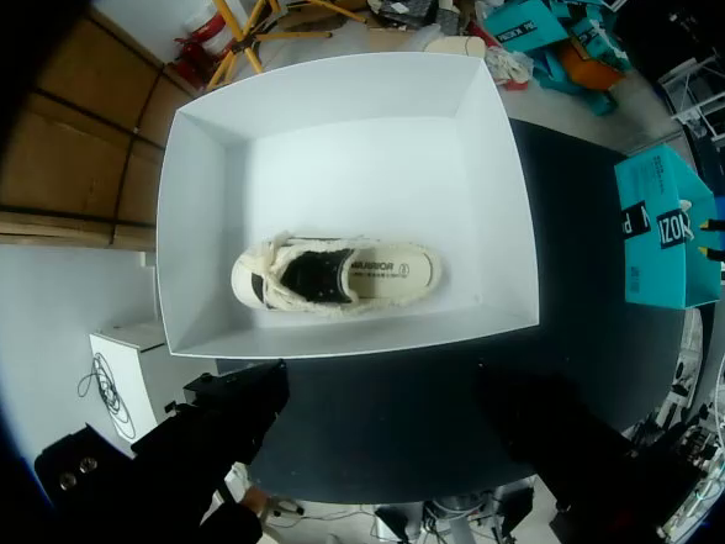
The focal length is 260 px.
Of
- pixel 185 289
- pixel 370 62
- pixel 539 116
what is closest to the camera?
pixel 370 62

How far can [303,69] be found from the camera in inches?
8.51

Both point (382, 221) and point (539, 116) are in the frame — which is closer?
point (382, 221)

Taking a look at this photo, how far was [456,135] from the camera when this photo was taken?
1.097 feet

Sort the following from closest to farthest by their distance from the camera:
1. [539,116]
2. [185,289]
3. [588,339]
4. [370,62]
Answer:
1. [370,62]
2. [185,289]
3. [588,339]
4. [539,116]

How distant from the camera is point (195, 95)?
975 mm

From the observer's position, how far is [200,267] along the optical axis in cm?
29.5

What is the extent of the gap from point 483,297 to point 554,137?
328 mm

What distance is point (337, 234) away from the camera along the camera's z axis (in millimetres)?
344

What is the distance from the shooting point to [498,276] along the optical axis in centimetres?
27.4

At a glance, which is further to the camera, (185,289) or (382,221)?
(382,221)

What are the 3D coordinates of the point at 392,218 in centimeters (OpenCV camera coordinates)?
(4.0, -7.0, 34.0)

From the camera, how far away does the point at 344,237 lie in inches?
13.52

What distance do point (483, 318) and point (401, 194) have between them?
0.193 m

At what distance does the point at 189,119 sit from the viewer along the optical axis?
0.244 m

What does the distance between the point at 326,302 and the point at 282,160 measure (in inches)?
9.03

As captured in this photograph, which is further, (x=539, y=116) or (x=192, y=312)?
(x=539, y=116)

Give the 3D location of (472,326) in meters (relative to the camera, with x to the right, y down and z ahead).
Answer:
(0.109, 0.054, 0.239)

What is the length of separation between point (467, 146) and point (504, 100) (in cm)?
125.0

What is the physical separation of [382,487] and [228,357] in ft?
1.190

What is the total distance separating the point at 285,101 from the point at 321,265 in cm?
21.9

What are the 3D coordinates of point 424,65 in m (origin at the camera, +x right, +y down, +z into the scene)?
(0.064, -0.232, 0.219)

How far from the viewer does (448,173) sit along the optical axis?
13.20 inches
